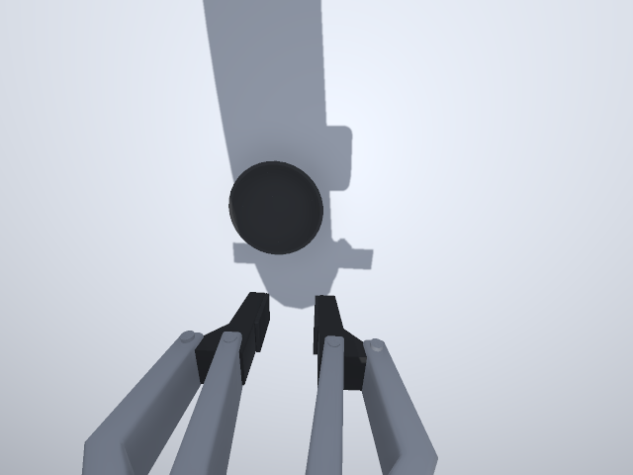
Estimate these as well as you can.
Question: Could you tell me how far apart the bowl located at (276, 208) and the surface at (517, 362) really are?
Answer: Around 0.343 meters

Question: Is the bowl located at (276, 208) nearer than 0.1 meters to the camera or not?
Answer: Nope

Question: So how far away from us is the surface at (128, 71) in this picture?
Answer: Around 0.200 meters

